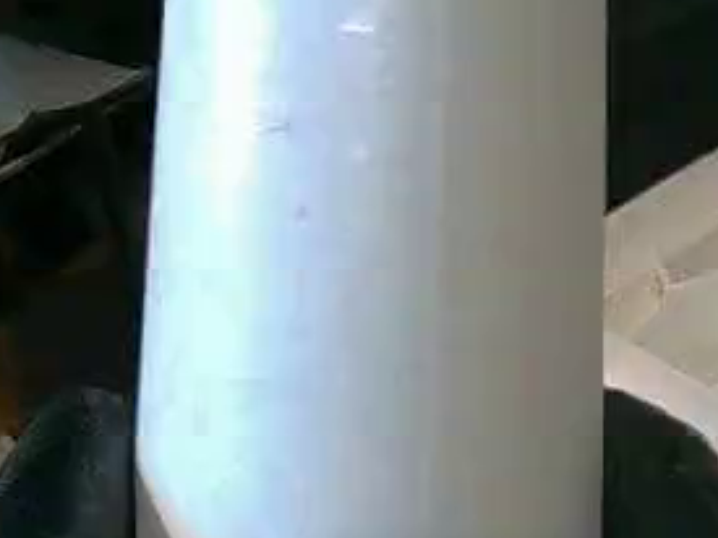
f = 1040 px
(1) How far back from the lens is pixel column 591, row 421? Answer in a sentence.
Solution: In this image, the depth of pixel column 591, row 421 is roughly 8.6 cm.
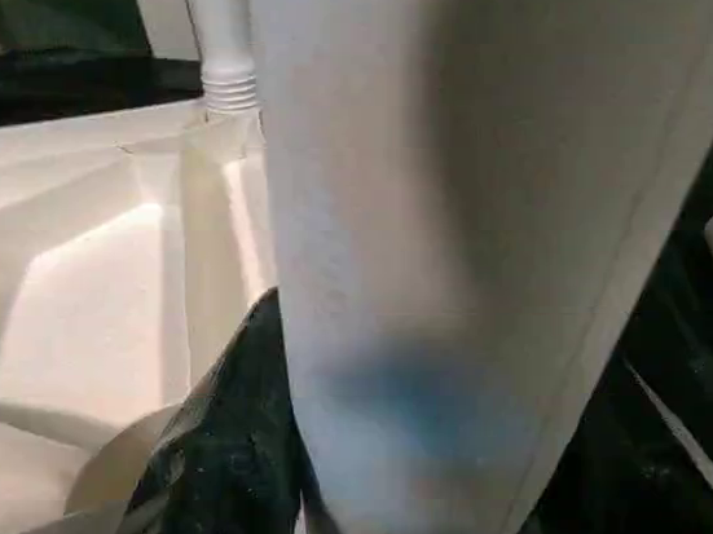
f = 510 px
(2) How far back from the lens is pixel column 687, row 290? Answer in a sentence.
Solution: In this image, the depth of pixel column 687, row 290 is roughly 25.4 cm.
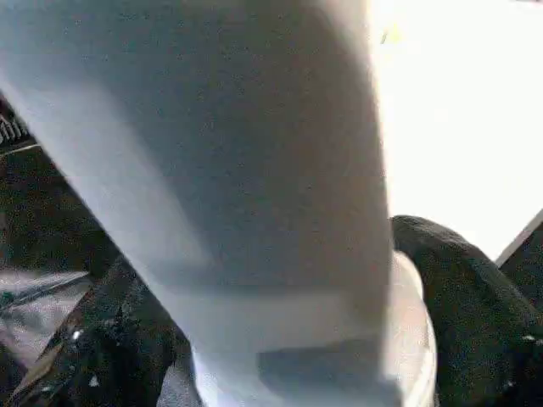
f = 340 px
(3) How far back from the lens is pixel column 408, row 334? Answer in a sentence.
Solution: In this image, the depth of pixel column 408, row 334 is roughly 6.8 cm.
